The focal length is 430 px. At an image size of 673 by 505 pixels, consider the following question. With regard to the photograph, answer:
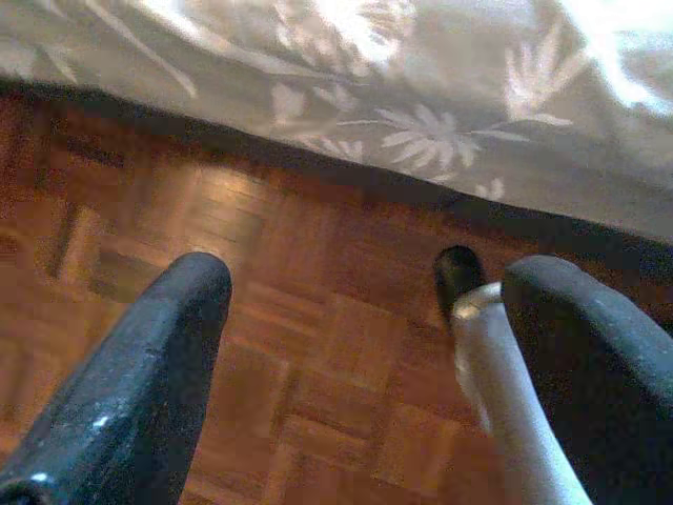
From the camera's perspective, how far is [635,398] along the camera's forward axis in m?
0.061

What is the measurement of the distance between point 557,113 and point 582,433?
21.3 cm

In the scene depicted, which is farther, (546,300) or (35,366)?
(35,366)

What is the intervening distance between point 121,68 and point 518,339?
0.351 metres

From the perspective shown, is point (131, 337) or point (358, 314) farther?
point (358, 314)

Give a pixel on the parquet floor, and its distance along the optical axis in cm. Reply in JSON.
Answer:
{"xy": [264, 346], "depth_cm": 67.0}

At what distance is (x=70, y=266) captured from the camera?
2.272 feet

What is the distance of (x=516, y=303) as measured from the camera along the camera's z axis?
0.318 ft

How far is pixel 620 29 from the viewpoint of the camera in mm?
213

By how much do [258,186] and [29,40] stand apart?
1.188 feet

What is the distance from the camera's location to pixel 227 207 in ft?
2.204

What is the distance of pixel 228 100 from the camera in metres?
0.324

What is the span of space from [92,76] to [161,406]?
15.05 inches

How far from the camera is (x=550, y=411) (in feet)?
0.278

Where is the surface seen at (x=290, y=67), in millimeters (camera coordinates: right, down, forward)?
(-28, -120, 269)

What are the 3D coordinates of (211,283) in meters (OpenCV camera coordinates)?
(-0.026, 0.006, 0.089)

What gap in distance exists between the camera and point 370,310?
0.657m

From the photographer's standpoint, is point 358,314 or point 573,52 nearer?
point 573,52
